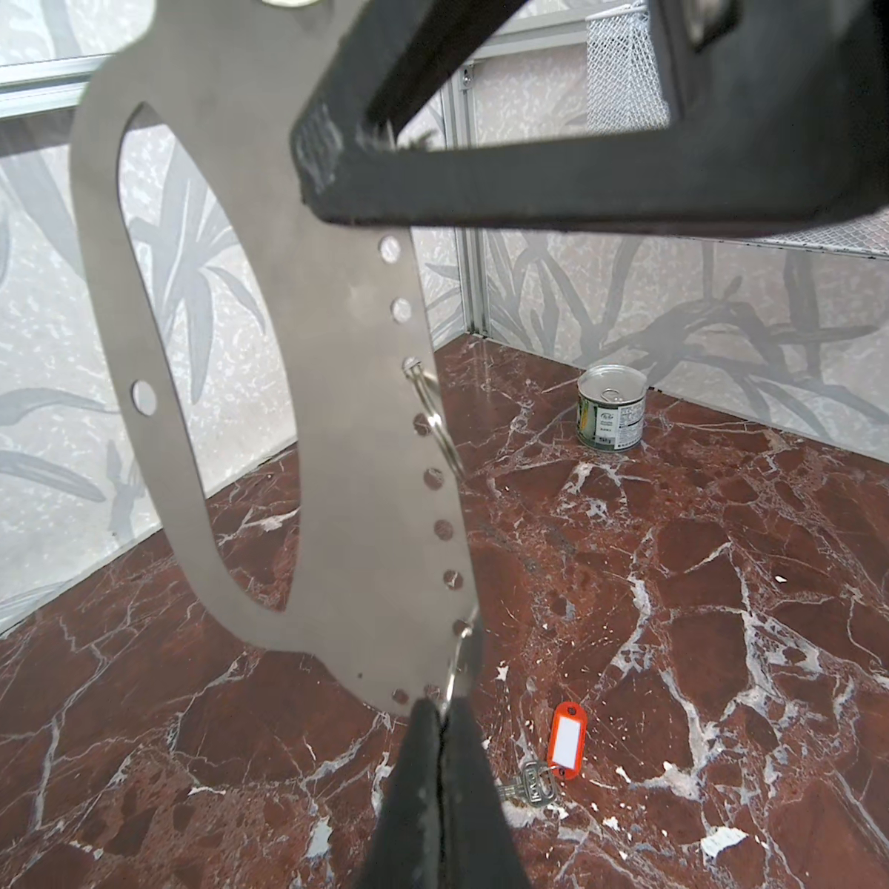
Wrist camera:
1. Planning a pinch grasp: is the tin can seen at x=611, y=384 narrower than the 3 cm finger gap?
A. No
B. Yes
A. No
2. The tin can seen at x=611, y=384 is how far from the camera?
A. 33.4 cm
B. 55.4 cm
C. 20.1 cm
B. 55.4 cm
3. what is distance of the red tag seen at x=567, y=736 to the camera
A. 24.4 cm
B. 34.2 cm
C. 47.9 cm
B. 34.2 cm
